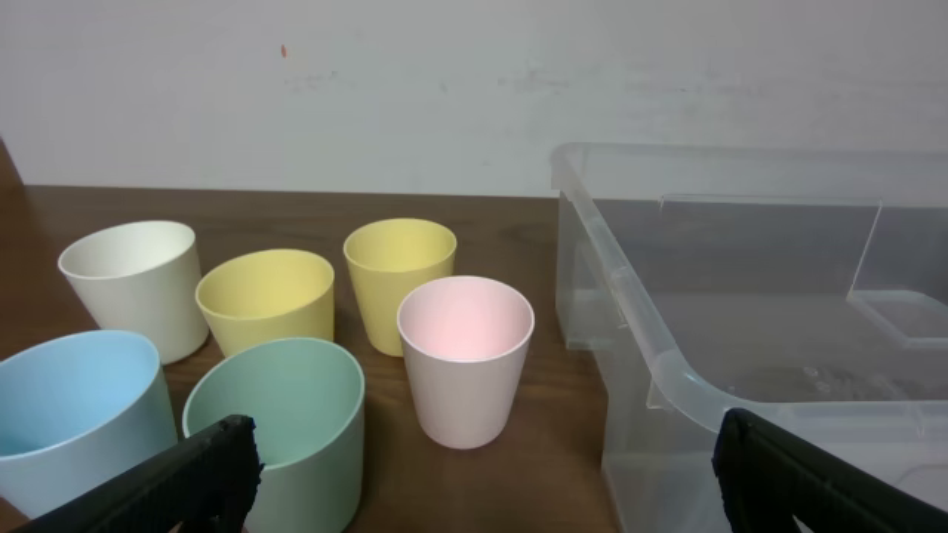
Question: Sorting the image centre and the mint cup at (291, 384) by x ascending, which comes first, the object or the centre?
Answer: the object

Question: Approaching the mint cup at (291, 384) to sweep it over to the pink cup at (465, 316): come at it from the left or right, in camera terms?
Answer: left

